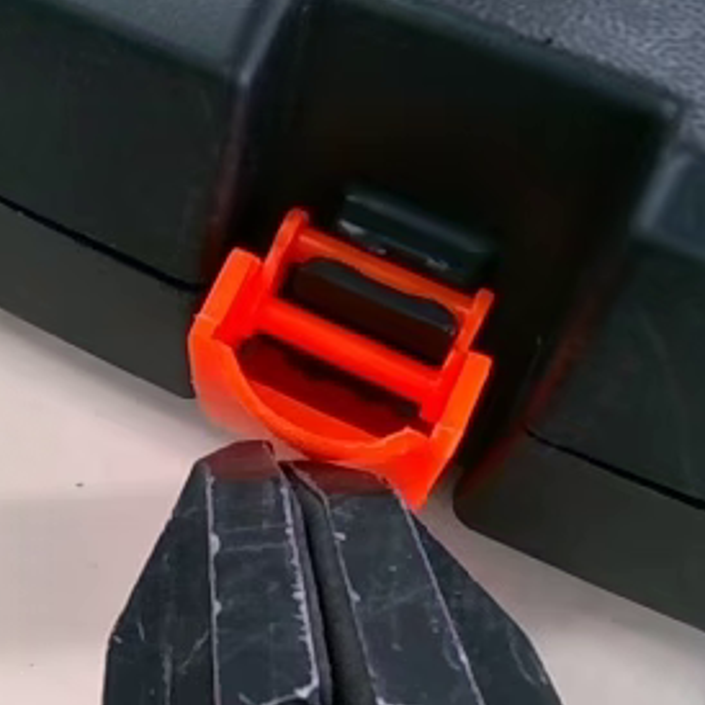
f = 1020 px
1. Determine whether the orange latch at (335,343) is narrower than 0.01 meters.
no
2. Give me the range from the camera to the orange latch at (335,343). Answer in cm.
The depth is 10.1 centimeters.
